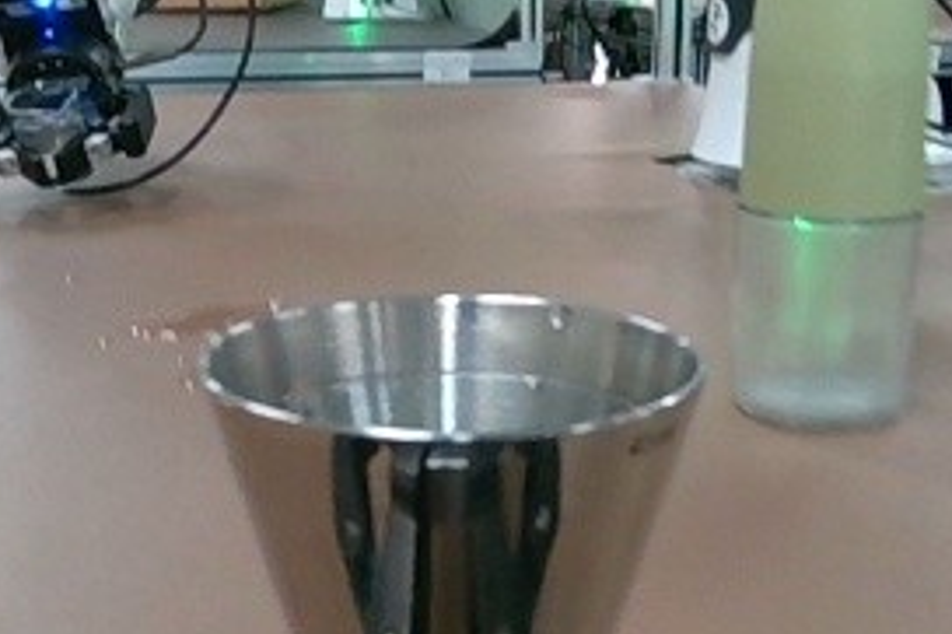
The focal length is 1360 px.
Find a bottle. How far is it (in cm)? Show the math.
Location: (838, 71)
Edges: (749, 104), (923, 118)
Size in the image = √((923 - 749)² + (118 - 104)²) = 175 px
Real size ≈ 6.5 cm
Depth = focal length × real size / size in the image = 1360 × 6.5 / 175 = 50.5 cm
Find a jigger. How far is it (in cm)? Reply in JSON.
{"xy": [449, 464], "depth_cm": 10.9}
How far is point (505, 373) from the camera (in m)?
0.148
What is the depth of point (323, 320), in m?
0.145
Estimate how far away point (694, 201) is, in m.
0.980
